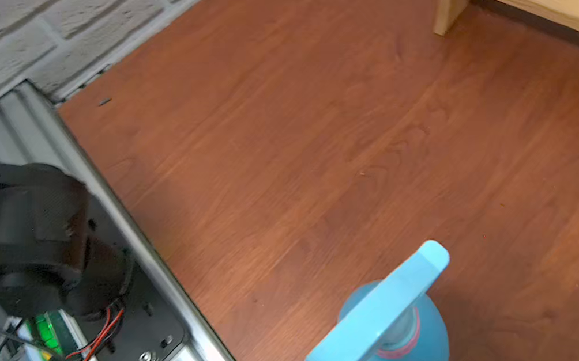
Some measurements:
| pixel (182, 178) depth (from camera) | 17 in |
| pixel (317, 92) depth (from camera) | 18 in |
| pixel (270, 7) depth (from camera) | 21 in |
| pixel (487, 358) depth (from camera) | 11 in |
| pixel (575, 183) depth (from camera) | 13 in |
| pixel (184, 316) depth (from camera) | 15 in |
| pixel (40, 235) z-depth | 11 in |
